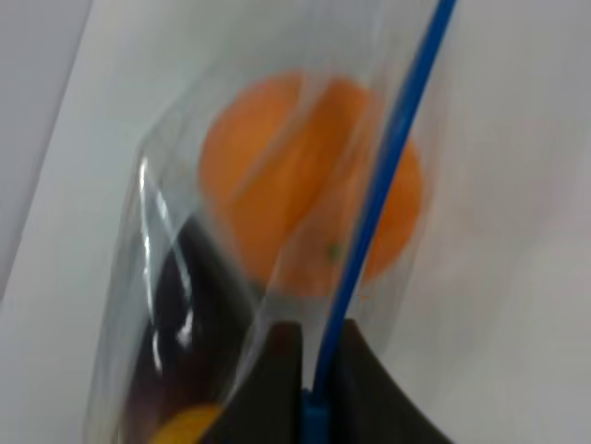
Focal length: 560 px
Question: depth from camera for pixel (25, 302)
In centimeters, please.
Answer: 33.9 centimeters.

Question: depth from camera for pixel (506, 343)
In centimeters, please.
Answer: 16.3 centimeters.

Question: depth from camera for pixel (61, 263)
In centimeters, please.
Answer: 33.4 centimeters.

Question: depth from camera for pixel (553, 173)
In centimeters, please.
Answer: 18.5 centimeters.

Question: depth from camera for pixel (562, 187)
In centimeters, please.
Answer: 18.2 centimeters.

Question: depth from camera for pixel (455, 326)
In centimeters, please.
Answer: 17.2 centimeters.

